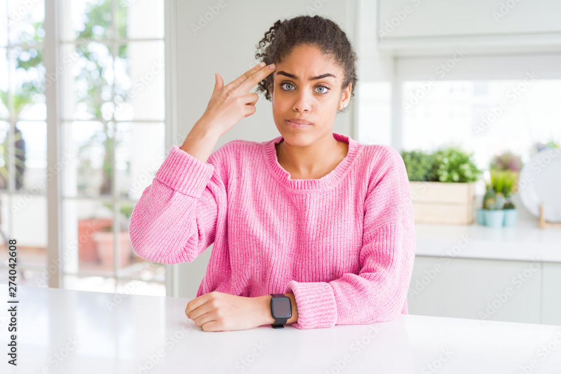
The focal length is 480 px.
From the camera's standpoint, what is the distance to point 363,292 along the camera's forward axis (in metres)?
0.91

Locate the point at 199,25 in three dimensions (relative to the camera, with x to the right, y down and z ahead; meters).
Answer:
(-0.33, -0.66, 1.97)

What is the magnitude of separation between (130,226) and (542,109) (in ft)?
6.67

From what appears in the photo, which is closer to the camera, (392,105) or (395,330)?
(395,330)

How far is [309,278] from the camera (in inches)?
42.6

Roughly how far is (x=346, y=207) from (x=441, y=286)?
89 centimetres

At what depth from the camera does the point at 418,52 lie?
2314 millimetres

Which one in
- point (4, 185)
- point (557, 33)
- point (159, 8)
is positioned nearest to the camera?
point (557, 33)

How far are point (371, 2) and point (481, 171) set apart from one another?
2.96ft

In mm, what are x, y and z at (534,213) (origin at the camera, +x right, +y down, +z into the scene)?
(1139, 118, 2146)

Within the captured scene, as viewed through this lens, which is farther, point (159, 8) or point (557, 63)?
point (159, 8)

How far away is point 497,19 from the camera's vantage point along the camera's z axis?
187 cm

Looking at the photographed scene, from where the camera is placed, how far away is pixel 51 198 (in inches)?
90.0

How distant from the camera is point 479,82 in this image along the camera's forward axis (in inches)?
91.9

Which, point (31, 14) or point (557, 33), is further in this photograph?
point (31, 14)

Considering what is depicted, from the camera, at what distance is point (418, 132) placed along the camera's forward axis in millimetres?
2434

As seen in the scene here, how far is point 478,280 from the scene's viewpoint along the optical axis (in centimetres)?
176

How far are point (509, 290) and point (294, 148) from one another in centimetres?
106

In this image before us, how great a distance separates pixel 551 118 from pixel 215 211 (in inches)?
73.1

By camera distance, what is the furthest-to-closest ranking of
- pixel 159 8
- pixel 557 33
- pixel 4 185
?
1. pixel 4 185
2. pixel 159 8
3. pixel 557 33

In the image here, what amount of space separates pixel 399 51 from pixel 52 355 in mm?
2037

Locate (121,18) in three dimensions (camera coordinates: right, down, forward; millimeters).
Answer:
(-1117, -1186, 3367)

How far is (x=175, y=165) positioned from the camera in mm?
1027
